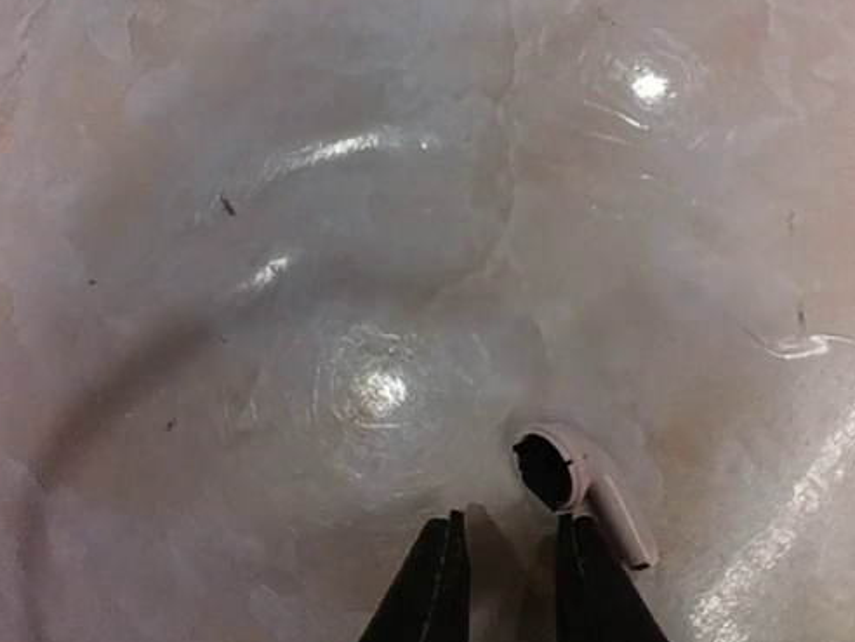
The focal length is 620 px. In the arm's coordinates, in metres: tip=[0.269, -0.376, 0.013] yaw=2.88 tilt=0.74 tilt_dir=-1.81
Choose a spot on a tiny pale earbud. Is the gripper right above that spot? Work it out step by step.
Tiny pale earbud: pixel (596, 488)
Spot straight below the gripper: (510, 537)
Error right in the picture ≈ 0.015 m
Error up in the picture ≈ 0.008 m
Picture right, in the arm's axes = (cos(yaw), sin(yaw)) = (cos(2.88), sin(2.88)) = (-0.966, 0.259)
Picture up, in the arm's axes = (-sin(yaw), cos(yaw)) = (-0.259, -0.966)
Move = error right × picture right + error up × picture up = 0.015 × (-0.966, 0.259) + 0.008 × (-0.259, -0.966) = (-0.017, -0.004) m
Target = tip + move = (0.269, -0.376) + (-0.017, -0.004) = (0.252, -0.380) m
Distance to move = √((-0.017)² + (-0.004)²) = 0.017 m
Lined up (within 0.02 m)? 0.017 < 0.02, so yes
